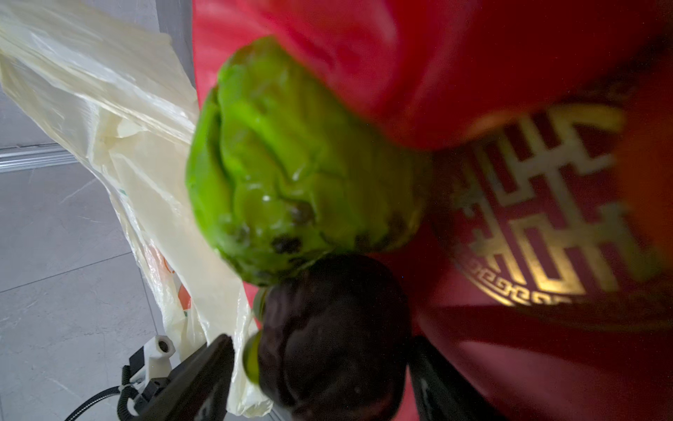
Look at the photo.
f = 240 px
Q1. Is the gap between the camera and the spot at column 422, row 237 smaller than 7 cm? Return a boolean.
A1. false

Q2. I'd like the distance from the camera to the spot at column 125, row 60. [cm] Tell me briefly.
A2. Close to 11.6 cm.

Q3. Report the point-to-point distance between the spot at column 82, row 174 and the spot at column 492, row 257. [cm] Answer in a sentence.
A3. The distance is about 88.1 cm.

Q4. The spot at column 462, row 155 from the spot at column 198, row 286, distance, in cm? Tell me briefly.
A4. Just about 19.1 cm.

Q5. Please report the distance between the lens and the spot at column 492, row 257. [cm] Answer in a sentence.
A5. It's about 7.0 cm away.

